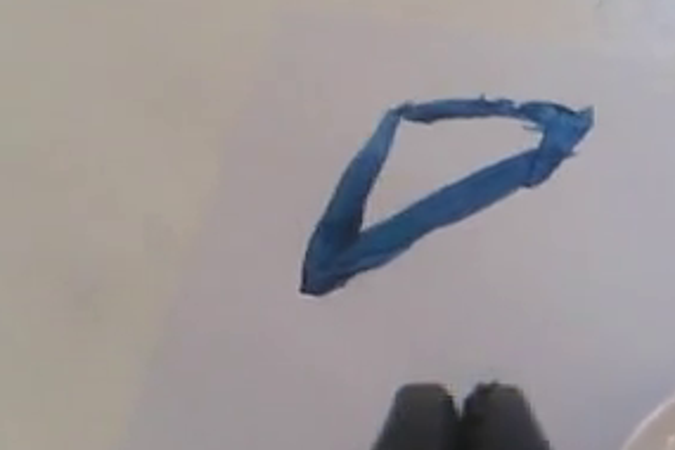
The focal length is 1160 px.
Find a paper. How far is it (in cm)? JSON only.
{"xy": [567, 294], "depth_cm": 45.1}
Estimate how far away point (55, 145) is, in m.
0.497
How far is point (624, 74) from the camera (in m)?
0.535
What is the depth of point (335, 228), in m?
0.470
